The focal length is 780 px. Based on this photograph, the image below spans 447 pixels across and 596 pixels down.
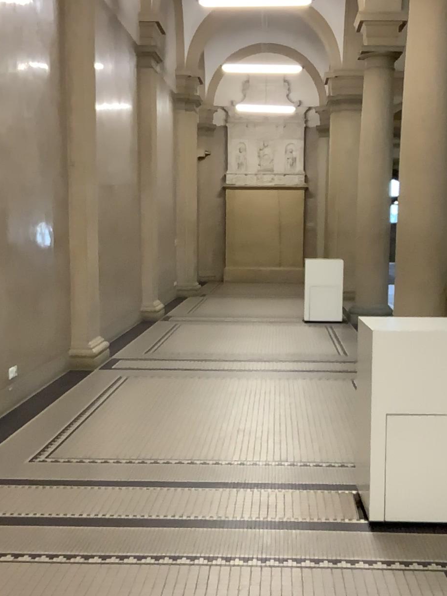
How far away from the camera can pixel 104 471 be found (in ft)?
15.4

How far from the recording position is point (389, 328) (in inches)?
151

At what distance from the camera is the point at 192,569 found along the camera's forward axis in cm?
336

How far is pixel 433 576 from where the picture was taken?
326cm

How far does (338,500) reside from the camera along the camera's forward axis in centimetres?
422

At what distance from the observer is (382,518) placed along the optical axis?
387 cm

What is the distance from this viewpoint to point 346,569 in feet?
11.0

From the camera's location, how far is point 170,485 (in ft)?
14.6

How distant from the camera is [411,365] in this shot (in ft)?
12.5
